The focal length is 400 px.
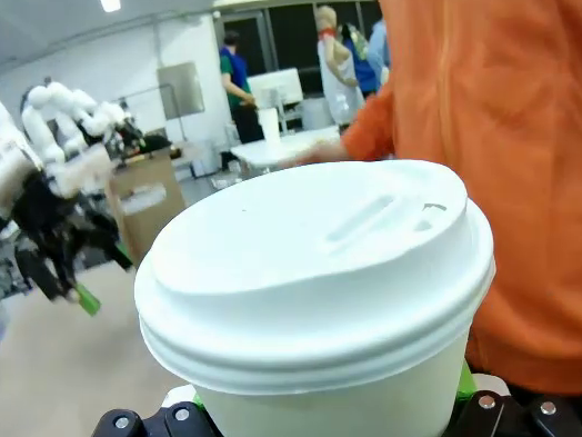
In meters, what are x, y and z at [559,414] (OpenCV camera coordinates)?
(0.067, 0.048, 0.077)

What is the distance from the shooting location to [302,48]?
21.266 feet

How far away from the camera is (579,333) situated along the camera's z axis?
0.787 ft

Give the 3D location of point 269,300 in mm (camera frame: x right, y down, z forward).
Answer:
(-4, 14, 67)

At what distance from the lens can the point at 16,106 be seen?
5.01m

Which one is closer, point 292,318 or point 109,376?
point 292,318

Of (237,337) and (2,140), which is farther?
(2,140)

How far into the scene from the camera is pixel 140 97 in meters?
5.74

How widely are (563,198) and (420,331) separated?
0.23 m

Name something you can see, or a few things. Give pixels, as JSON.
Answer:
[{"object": "white lid", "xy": [313, 260]}]

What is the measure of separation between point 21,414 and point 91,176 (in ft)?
1.07

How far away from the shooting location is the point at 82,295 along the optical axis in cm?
42.5

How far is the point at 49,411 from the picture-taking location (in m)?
0.40

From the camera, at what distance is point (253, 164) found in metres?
1.60

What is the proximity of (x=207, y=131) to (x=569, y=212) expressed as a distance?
635.3 cm

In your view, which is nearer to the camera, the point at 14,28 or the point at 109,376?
the point at 109,376

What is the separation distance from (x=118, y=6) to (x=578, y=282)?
216.20 inches

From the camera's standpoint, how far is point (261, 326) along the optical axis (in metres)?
0.07
